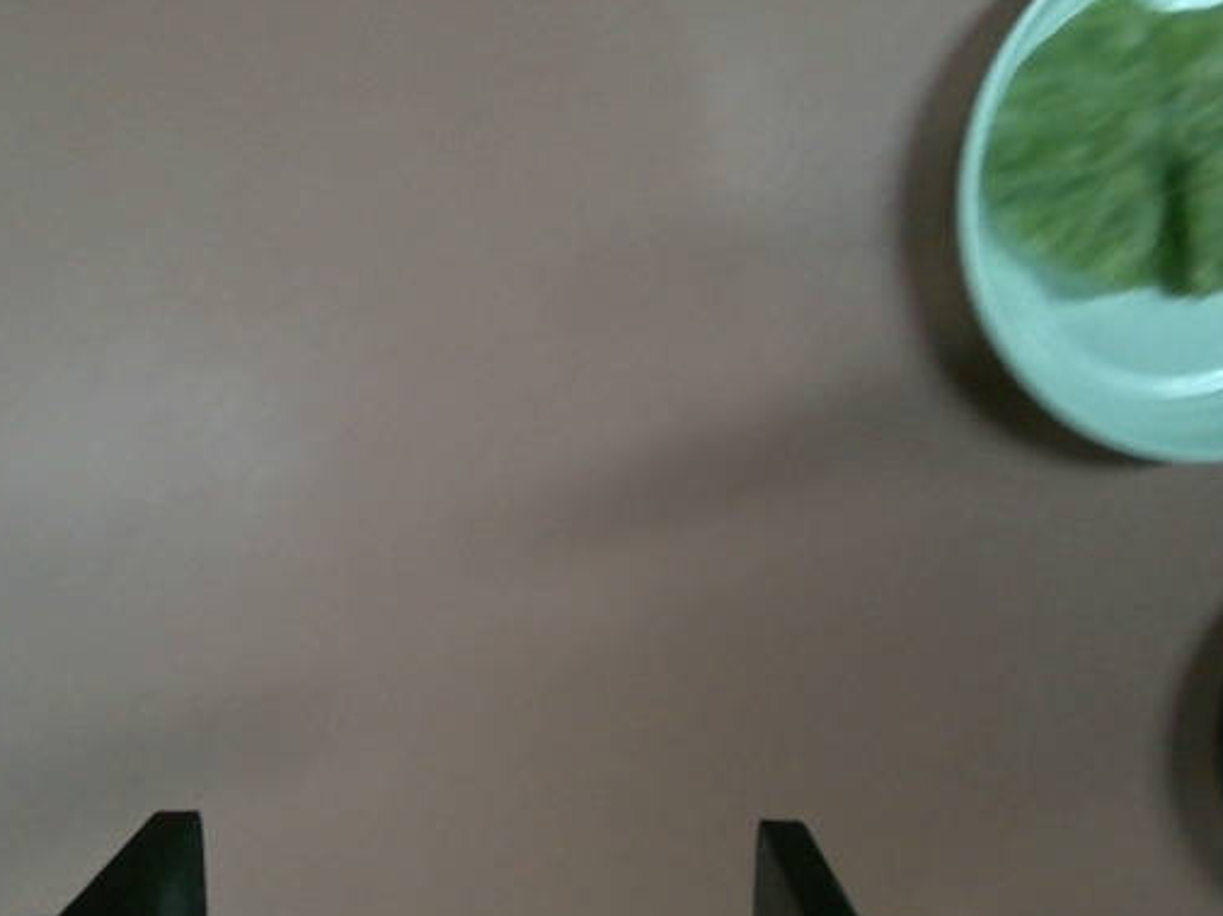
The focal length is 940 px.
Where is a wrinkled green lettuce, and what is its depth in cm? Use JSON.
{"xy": [1139, 136], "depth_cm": 33.1}
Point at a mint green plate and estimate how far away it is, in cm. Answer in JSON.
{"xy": [1187, 379], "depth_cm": 36.0}
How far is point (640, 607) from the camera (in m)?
0.375
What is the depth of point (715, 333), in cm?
35.8
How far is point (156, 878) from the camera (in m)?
0.131
